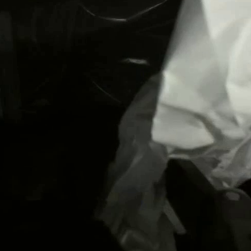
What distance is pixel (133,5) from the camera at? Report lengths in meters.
Close to 0.455m.
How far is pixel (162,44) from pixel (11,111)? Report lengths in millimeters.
Roughly 201mm.
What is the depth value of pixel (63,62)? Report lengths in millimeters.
The camera is 453mm from pixel (63,62).
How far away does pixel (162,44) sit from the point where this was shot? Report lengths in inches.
Maybe 18.2in.
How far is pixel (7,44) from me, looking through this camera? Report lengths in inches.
I'd estimate 17.4in.
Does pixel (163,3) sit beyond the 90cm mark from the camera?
no
